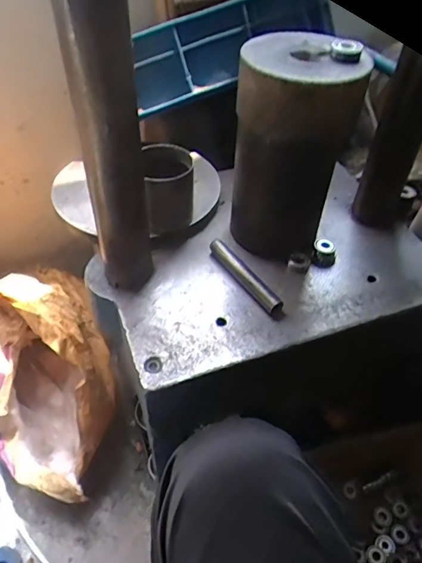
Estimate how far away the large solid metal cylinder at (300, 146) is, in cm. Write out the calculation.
Opposite edges: (314, 32), (254, 254)
Actual size: about 30.5 cm
Apparent size = sqrt((314 - 254)^2 + (254 - 32)^2) = 230 px
Focal length: about 440 px
Distance = focal length * actual size / apparent size = 440 * 30.5 / 230 = 58.3 cm
